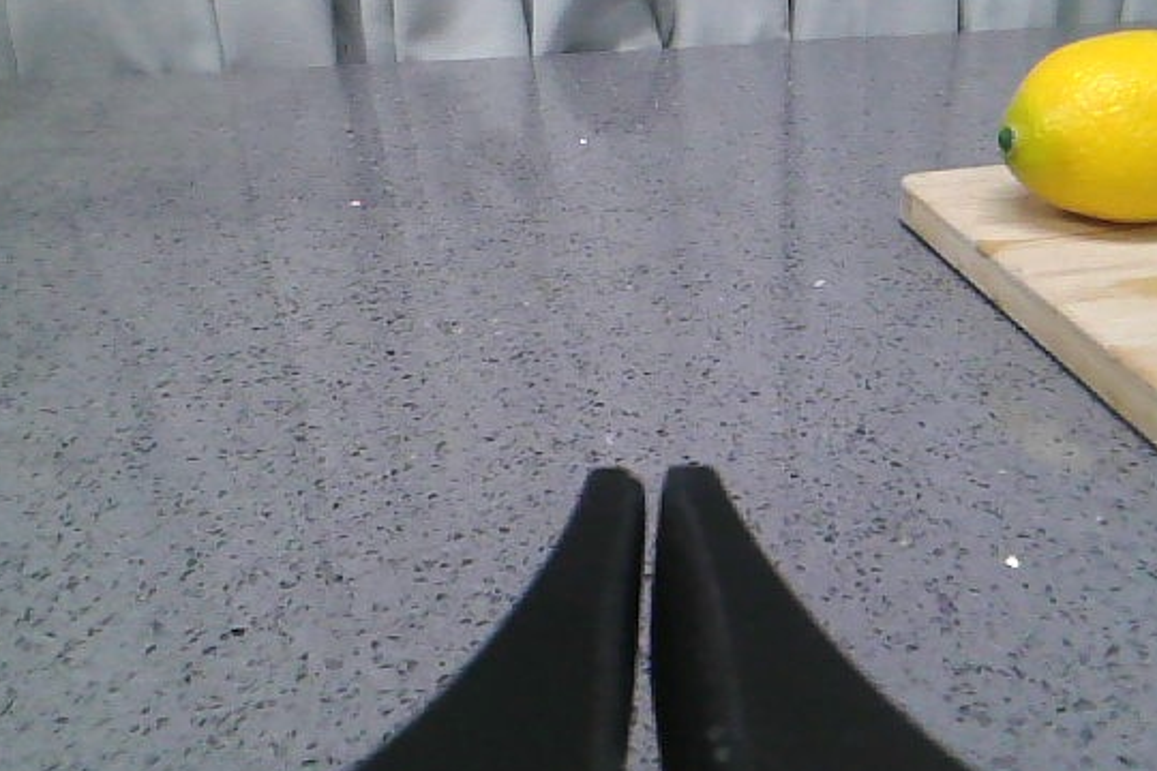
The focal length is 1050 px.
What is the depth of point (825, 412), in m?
0.288
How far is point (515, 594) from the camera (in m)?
0.226
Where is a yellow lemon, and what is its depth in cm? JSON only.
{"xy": [1134, 125], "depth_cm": 32.5}
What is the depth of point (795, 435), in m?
0.278
